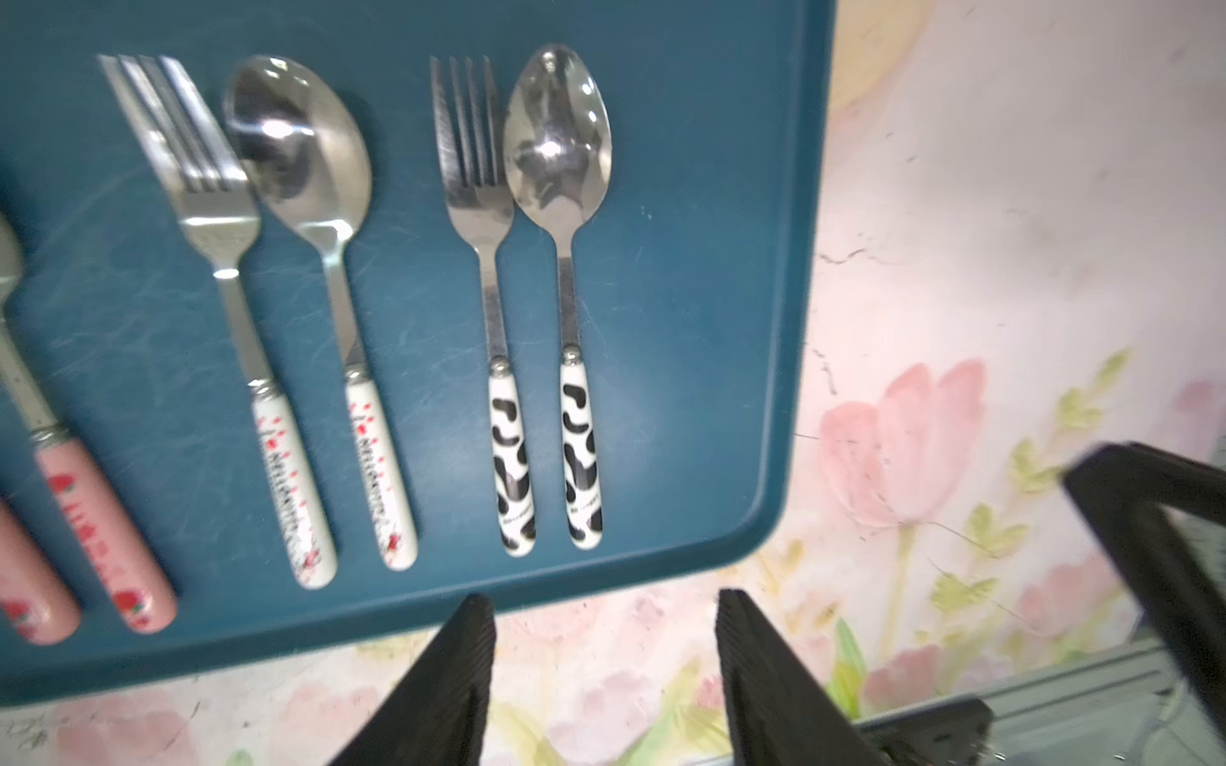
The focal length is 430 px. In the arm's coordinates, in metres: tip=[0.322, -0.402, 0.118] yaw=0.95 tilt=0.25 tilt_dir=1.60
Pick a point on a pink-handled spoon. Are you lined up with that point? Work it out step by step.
Pink-handled spoon: pixel (125, 565)
Spot straight below the gripper: (563, 434)
Gap right in the picture ~ -0.161 m
Gap up in the picture ~ -0.031 m
Picture right, in the arm's axes = (cos(yaw), sin(yaw)) = (cos(0.95), sin(0.95)) = (0.582, 0.813)
Picture up, in the arm's axes = (-sin(yaw), cos(yaw)) = (-0.813, 0.582)
Move = gap right * picture right + gap up * picture up = -0.161 * (0.582, 0.813) + (-0.031) * (-0.813, 0.582) = (-0.068, -0.149) m
New position = tip + move = (0.322, -0.402) + (-0.068, -0.149) = (0.254, -0.551) m
Length of the move = sqrt((-0.068)**2 + (-0.149)**2) = 0.164 m
Lined up (within 0.02 m)? 0.164 >= 0.02, so no
